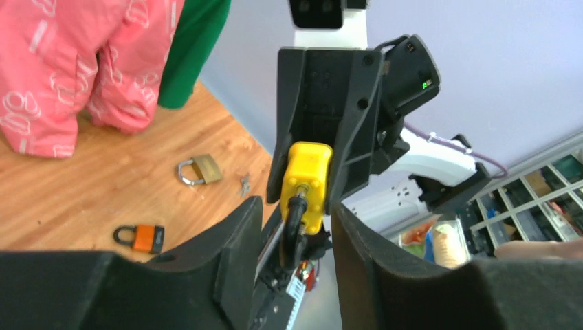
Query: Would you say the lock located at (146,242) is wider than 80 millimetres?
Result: No
